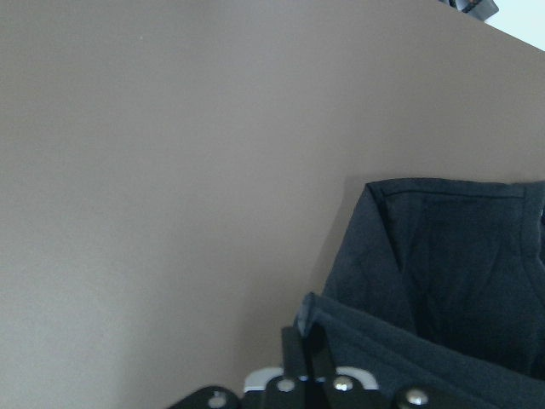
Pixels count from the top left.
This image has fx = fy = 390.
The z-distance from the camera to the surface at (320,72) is 30 centimeters.
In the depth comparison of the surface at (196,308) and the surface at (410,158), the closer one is the surface at (196,308).
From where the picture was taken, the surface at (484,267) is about 30 centimeters away.
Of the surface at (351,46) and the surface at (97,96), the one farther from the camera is the surface at (351,46).
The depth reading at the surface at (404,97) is 31 centimeters.
